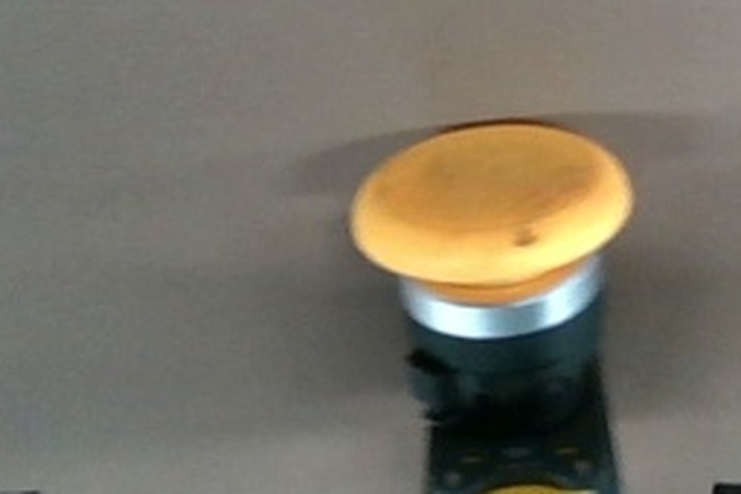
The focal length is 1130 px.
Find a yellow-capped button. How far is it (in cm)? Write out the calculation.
Location: (483, 213)
Edge pixels: (353, 212), (629, 212)
Span in pixels = 629 - 353 = 276 px
True span: about 3.9 cm
Depth = focal length * true span / span in pixels = 1130 * 3.9 / 276 = 16.0 cm
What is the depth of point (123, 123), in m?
0.176
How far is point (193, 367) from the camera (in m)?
0.194
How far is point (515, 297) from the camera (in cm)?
15.5
